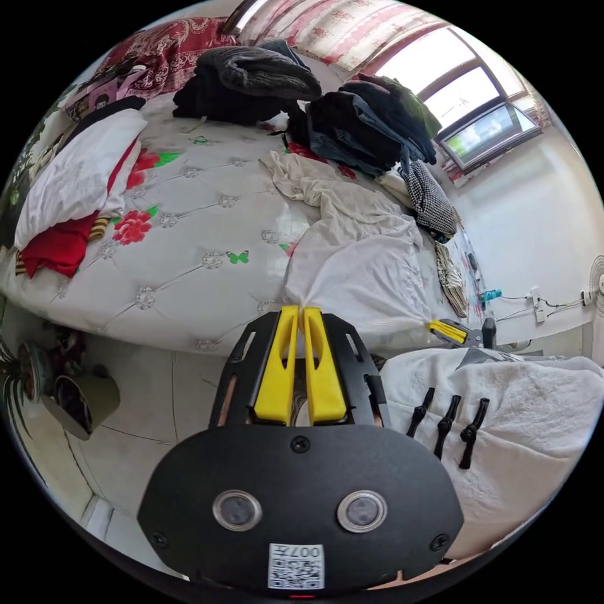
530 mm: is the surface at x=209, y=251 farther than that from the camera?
No
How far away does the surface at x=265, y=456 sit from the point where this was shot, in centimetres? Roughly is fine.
Somewhere near 4 cm.
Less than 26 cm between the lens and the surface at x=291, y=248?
No
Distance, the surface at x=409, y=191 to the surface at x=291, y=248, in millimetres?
Around 658 mm.
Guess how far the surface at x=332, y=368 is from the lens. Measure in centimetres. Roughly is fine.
Depth: 8 cm.
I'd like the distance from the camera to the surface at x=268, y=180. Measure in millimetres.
Around 359 mm.
